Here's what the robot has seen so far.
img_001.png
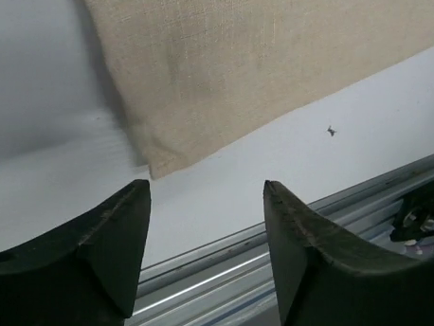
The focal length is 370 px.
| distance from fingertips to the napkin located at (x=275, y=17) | 0.10 meters |
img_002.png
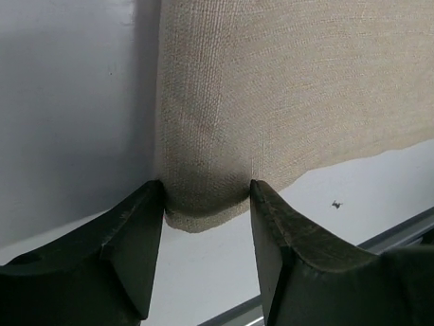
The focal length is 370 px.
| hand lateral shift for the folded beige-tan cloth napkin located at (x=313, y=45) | 0.04 meters right |
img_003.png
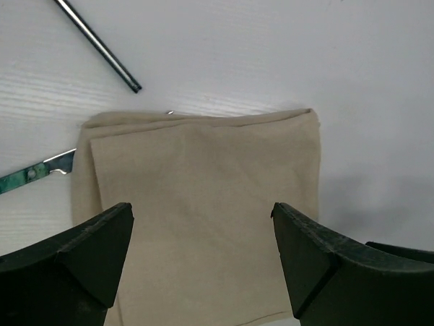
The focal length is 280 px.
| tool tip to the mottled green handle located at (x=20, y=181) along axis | 0.06 meters |
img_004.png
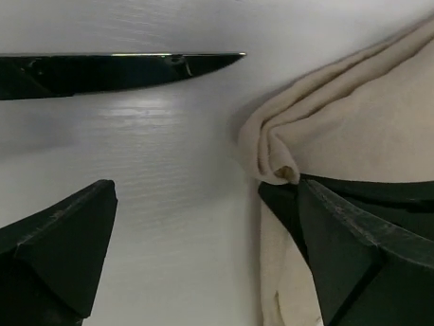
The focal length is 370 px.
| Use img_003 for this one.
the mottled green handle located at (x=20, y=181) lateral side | left |
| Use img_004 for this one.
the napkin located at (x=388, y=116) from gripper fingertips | 0.17 meters |
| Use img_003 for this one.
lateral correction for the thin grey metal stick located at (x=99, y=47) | left |
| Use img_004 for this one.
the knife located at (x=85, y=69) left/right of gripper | left |
